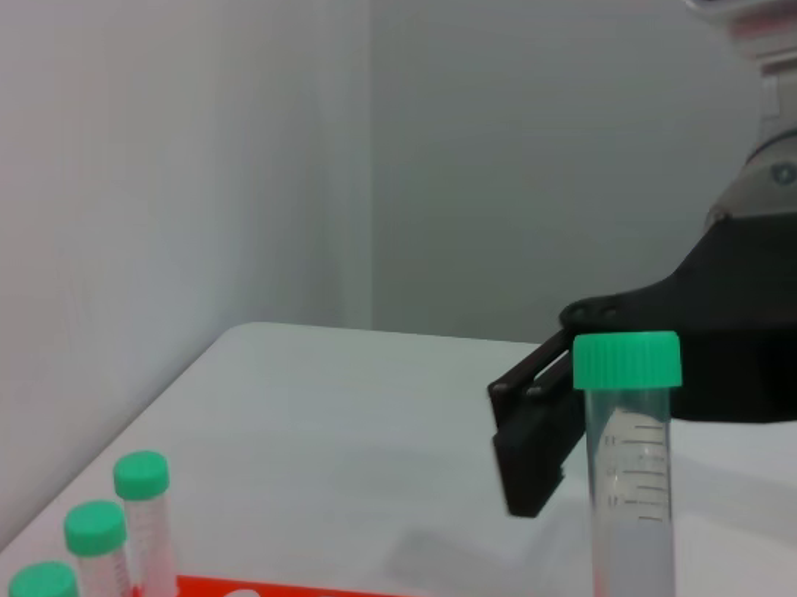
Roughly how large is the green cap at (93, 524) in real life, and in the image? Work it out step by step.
Physical span ≈ 1.9 cm
Endpoints: (90, 503), (99, 555)
Span in pixels = √((99 - 90)² + (555 - 503)²) = 53 px
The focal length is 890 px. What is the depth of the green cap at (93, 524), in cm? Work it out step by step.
Depth = focal length × physical span / span in pixels = 890 × 1.9 / 53 = 31.9 cm
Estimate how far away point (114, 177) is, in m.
0.558
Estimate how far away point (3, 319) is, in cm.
47.6
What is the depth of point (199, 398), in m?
0.630
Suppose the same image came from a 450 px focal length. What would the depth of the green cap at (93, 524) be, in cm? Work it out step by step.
Depth = focal length × physical span / span in pixels = 450 × 1.9 / 53 = 16.1 cm
